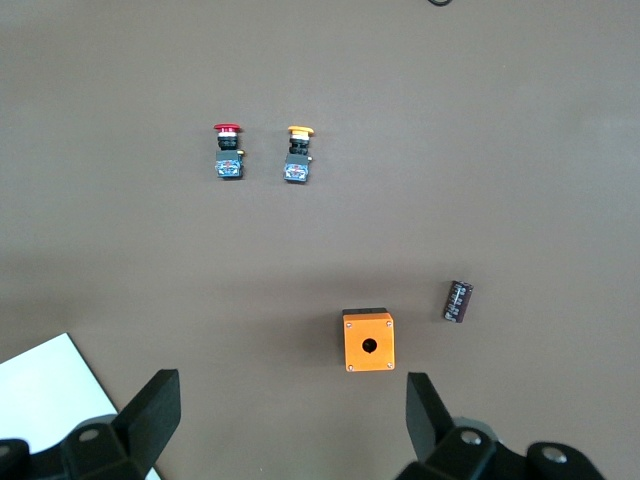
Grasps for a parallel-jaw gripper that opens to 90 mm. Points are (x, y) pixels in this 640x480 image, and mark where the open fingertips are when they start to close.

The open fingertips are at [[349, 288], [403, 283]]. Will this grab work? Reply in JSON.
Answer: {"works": false, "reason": "misses"}

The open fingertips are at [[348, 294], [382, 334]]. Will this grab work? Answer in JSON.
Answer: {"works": false, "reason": "finger_hits_object"}

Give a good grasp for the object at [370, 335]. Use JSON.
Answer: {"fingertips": [[338, 339], [396, 336]]}

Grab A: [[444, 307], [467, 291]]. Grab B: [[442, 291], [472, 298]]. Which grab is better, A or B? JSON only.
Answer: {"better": "B", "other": "too_narrow"}

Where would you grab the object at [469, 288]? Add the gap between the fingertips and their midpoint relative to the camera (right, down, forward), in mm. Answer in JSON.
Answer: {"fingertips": [[434, 296], [476, 304]], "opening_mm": 71, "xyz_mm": [214, 94, 621]}

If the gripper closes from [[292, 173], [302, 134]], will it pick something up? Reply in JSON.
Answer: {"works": false, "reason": "too_narrow"}

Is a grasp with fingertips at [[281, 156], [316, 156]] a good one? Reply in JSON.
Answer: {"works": true}

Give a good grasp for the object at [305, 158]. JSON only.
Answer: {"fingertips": [[282, 153], [317, 157]]}

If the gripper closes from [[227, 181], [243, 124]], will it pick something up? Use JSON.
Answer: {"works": true}

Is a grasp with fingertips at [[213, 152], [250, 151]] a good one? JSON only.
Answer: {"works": true}

